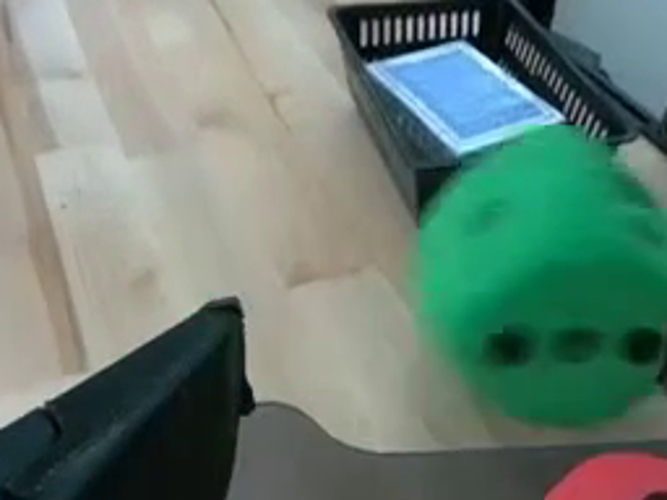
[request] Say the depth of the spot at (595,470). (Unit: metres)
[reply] That's 0.218 metres.
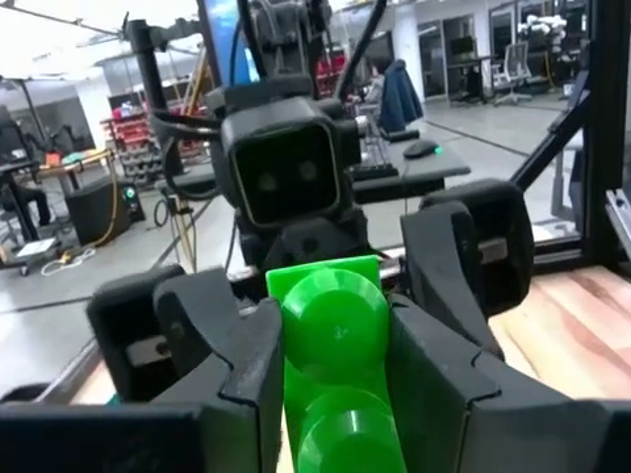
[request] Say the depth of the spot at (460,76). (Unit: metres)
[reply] That's 5.134 metres.
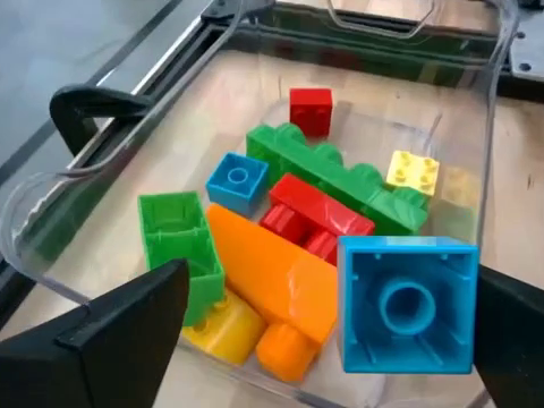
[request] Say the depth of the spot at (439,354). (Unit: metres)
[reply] That's 0.084 metres.
